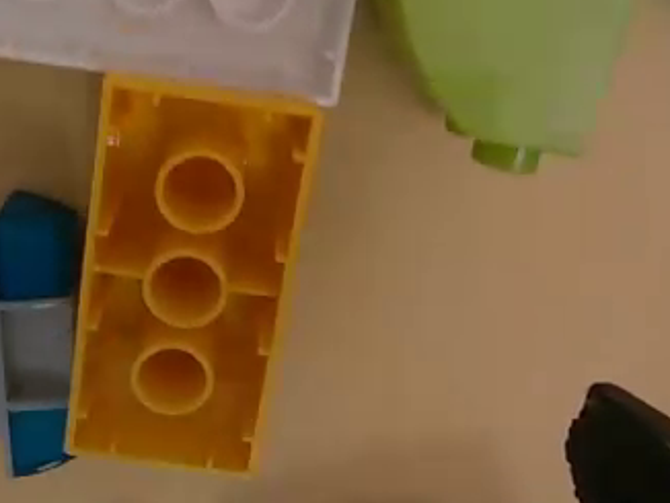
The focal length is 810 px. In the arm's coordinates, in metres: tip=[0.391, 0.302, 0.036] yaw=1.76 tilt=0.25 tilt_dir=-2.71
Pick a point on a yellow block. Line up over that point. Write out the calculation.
Yellow block: pixel (202, 167)
Where the gripper would land: (252, 307)
Error right in the picture ≈ -0.008 m
Error up in the picture ≈ 0.023 m
Picture right, in the arm's axes = (cos(yaw), sin(yaw)) = (cos(1.76), sin(1.76)) = (-0.188, 0.982)
Picture up, in the arm's axes = (-sin(yaw), cos(yaw)) = (-0.982, -0.188)
Move = error right × picture right + error up × picture up = -0.008 × (-0.188, 0.982) + 0.023 × (-0.982, -0.188) = (-0.021, -0.012) m
Target = tip + move = (0.391, 0.302) + (-0.021, -0.012) = (0.370, 0.290) m
Length of the move = √((-0.021)² + (-0.012)²) = 0.024 m
Lined up before moving (within 0.02 m)? 0.024 ≥ 0.02, so no
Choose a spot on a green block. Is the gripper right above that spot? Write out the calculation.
Green block: pixel (508, 9)
Where the gripper would land: (252, 307)
Error right in the picture ≈ 0.034 m
Error up in the picture ≈ 0.049 m
Picture right, in the arm's axes = (cos(yaw), sin(yaw)) = (cos(1.76), sin(1.76)) = (-0.188, 0.982)
Picture up, in the arm's axes = (-sin(yaw), cos(yaw)) = (-0.982, -0.188)
Move = error right × picture right + error up × picture up = 0.034 × (-0.188, 0.982) + 0.049 × (-0.982, -0.188) = (-0.055, 0.024) m
Target = tip + move = (0.391, 0.302) + (-0.055, 0.024) = (0.336, 0.326) m
Length of the move = √((-0.055)² + 0.024²) = 0.060 m
Lined up (within 0.02 m)? 0.060 ≥ 0.02, so no
